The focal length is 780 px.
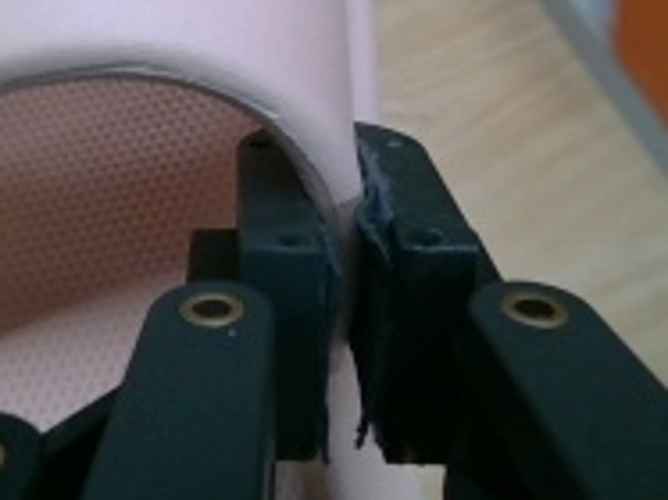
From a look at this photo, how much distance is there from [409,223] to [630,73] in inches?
6.66

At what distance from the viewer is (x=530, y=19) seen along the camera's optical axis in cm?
24.1

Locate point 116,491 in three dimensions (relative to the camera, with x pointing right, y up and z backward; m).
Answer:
(-0.015, -0.016, -0.053)

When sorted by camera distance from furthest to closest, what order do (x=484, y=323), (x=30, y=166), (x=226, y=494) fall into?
(x=30, y=166) > (x=484, y=323) > (x=226, y=494)

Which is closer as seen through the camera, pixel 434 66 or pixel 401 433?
pixel 401 433

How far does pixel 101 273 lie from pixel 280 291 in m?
0.068

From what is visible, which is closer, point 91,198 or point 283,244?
point 283,244

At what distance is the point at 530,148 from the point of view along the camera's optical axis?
0.229m

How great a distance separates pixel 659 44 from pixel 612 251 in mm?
57

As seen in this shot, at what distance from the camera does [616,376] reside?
0.068 metres

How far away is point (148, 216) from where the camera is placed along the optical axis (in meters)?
0.141

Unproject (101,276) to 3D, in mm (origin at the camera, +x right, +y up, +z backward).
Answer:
(-42, -5, -137)

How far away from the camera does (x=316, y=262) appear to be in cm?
7.9

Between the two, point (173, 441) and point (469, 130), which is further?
point (469, 130)

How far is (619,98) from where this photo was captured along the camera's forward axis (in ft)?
0.770

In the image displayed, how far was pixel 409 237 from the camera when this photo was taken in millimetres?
81

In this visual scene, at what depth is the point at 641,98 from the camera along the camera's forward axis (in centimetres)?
22.8

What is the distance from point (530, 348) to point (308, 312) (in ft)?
0.072

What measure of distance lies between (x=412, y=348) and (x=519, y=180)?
15.3 centimetres

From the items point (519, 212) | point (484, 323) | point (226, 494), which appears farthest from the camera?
point (519, 212)

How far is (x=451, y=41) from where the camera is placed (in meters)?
0.234

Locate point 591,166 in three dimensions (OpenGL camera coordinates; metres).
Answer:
(0.073, 0.025, -0.231)
